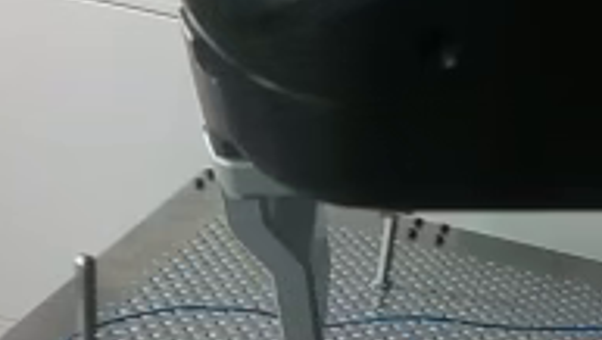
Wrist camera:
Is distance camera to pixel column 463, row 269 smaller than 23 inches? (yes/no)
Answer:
No
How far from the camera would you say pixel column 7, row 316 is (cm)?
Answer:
It's about 192.7 centimeters away.
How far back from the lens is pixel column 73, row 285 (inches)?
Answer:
Estimated at 33.3 inches.
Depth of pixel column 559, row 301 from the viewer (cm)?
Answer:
That's 89.2 centimeters.
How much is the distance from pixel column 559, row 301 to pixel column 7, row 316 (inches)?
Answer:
That's roughly 52.4 inches.
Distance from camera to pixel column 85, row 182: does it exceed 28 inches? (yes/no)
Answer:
Yes
